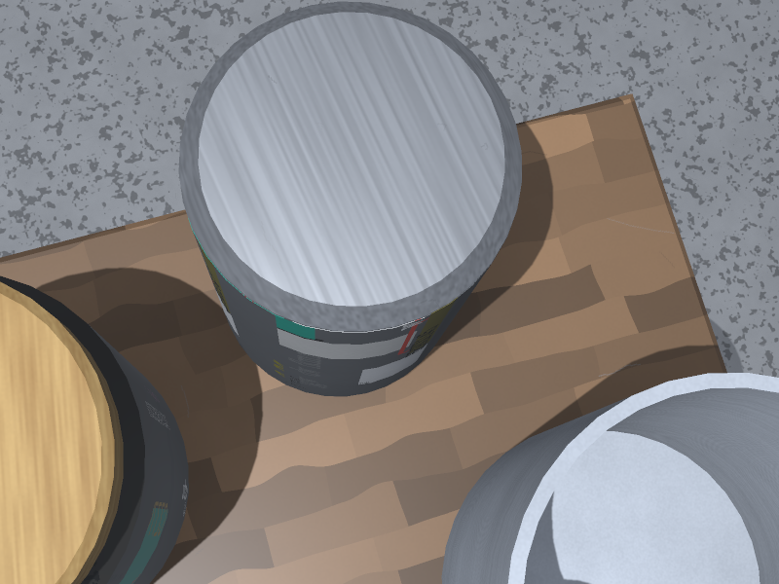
Question: Under 32 centimetres from the camera, the can at (348, 190)?
Answer: yes

Question: Not the pixel distance, the real one: how far is the can at (348, 190) from the spot at (552, 52)? [centimeters]
Answer: 115.8 centimetres

Question: Estimate the camera's range to the spot at (163, 85). [centimeters]
Answer: 130.3 centimetres

Question: Estimate depth: the spot at (295, 336). [centimeters]
Answer: 24.1 centimetres

